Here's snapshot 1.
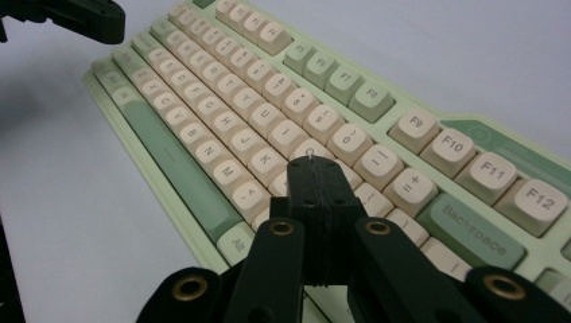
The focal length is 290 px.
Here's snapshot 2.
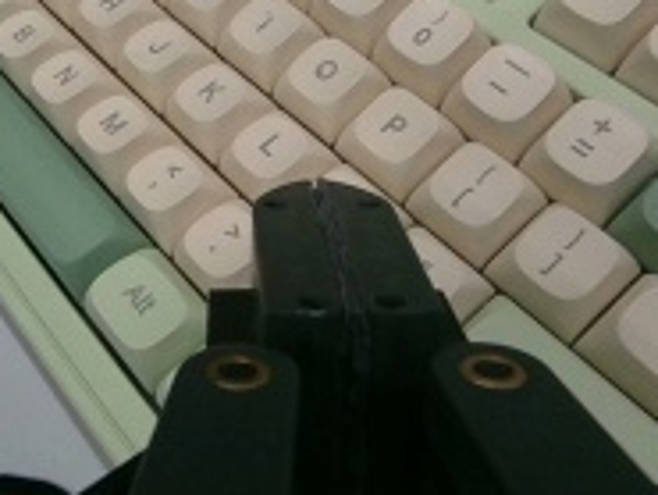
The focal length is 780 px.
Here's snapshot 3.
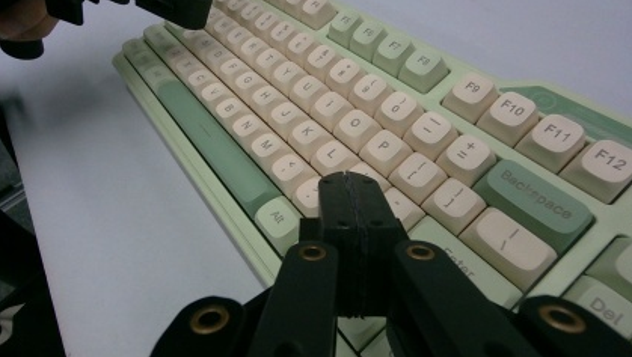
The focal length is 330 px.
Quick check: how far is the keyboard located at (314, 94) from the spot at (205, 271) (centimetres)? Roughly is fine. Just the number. 11
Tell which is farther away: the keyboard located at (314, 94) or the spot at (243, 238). keyboard located at (314, 94)
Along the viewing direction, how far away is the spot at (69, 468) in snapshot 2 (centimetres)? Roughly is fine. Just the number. 15
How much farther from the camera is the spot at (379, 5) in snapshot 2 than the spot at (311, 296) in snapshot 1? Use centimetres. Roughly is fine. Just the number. 4
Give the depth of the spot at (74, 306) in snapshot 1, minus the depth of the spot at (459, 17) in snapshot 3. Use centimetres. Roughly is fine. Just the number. -7
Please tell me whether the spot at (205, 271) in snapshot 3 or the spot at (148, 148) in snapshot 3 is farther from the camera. spot at (148, 148) in snapshot 3
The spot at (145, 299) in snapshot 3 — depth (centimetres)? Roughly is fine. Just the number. 16
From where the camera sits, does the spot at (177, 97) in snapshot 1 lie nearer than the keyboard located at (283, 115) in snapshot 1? no
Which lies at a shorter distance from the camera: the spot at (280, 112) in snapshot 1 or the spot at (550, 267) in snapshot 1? spot at (550, 267) in snapshot 1
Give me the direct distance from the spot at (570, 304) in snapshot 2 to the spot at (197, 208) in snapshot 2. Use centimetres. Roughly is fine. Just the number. 7
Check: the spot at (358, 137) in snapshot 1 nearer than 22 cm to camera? yes
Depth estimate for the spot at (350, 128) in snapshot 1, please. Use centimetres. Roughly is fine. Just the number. 15
